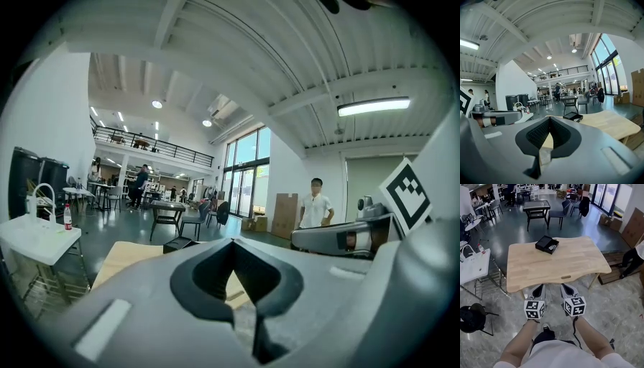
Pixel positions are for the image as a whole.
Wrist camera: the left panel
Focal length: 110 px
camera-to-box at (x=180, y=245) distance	75cm
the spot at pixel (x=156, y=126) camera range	527cm
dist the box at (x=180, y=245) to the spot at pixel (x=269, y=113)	210cm
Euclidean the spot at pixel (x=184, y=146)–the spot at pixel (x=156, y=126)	220cm
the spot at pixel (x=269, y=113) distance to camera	155cm
